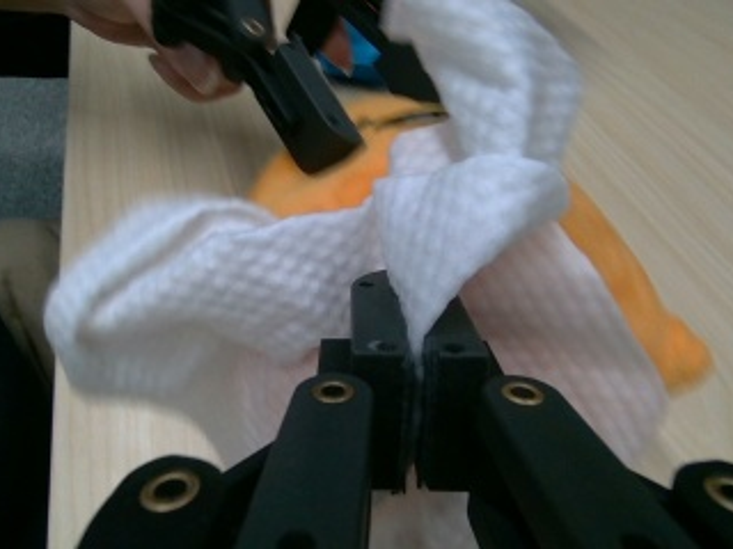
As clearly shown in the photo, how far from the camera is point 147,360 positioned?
0.338 feet

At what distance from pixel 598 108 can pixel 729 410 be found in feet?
0.69

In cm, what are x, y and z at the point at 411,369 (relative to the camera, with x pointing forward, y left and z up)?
(8.4, -0.7, -1.6)

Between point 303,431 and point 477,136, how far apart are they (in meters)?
0.07

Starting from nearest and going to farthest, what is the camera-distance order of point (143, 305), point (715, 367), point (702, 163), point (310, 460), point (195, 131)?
point (310, 460)
point (143, 305)
point (715, 367)
point (195, 131)
point (702, 163)

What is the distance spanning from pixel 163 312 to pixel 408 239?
51 mm

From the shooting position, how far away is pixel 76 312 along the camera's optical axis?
0.314 feet

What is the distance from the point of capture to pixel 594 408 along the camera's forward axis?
0.10 meters

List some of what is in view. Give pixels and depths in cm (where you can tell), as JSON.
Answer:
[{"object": "plush toy", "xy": [608, 275]}, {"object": "wipe", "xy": [321, 284], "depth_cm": 10.4}]

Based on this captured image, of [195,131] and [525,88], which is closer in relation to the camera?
[525,88]

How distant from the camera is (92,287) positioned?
97mm

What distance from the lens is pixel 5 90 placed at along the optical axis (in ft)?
4.49

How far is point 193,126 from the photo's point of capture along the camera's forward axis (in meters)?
0.28

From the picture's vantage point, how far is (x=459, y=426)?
0.251 ft

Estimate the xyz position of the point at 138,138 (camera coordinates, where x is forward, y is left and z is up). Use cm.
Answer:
(27.0, 12.6, 7.6)

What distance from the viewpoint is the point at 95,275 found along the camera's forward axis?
0.321 ft

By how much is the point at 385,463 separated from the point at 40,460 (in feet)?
0.80

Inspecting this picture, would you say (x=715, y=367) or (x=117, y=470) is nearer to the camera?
(x=117, y=470)
